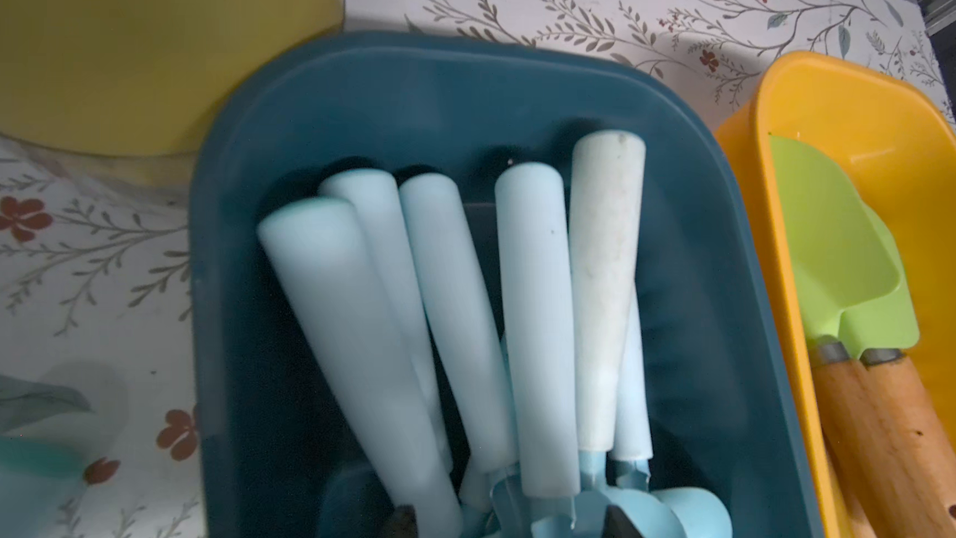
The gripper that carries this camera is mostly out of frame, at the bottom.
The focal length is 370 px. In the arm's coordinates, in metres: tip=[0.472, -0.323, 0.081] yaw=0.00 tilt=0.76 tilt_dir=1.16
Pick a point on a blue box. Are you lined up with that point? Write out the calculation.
Blue box: pixel (436, 56)
Spot straight below the gripper: (474, 497)
Error right in the picture ≈ -0.024 m
Error up in the picture ≈ 0.115 m
Picture right, in the arm's axes = (cos(yaw), sin(yaw)) = (cos(0.00), sin(0.00)) = (1.000, 0.000)
Picture up, in the arm's axes = (-sin(yaw), cos(yaw)) = (0.000, 1.000)
Move = error right × picture right + error up × picture up = -0.024 × (1.000, 0.000) + 0.115 × (0.000, 1.000) = (-0.024, 0.115) m
Goal = tip + move = (0.472, -0.323) + (-0.024, 0.115) = (0.448, -0.208) m
Distance to move = √((-0.024)² + 0.115²) = 0.117 m
Lined up (within 0.02 m)? 0.117 ≥ 0.02, so no
